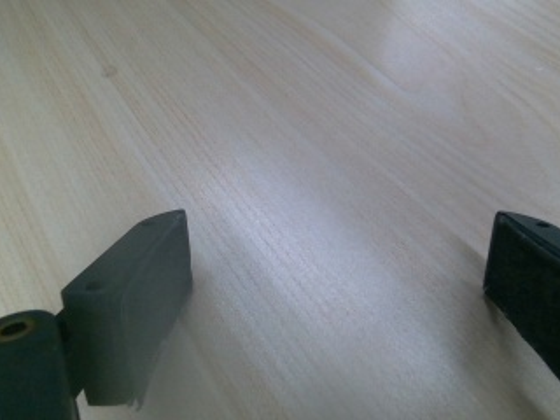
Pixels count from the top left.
(1) Along the viewing direction, how far away is the point at (34, 125)? I need it in cm. Digits only.
Solution: 13.7
(2) Let me know the depth of the point at (326, 168). I need it in cm. Digits only.
Solution: 12.2
(3) How far is the point at (196, 326) to the point at (398, 366)? I need it in cm. Digits only.
Solution: 5.2
(4) The point at (398, 366) and the point at (137, 363): which of them is farther from the lens?
Solution: point at (398, 366)
(5) Between the point at (247, 37) and the point at (137, 363), how far is it? I need it in cm. Digits only.
Solution: 13.0
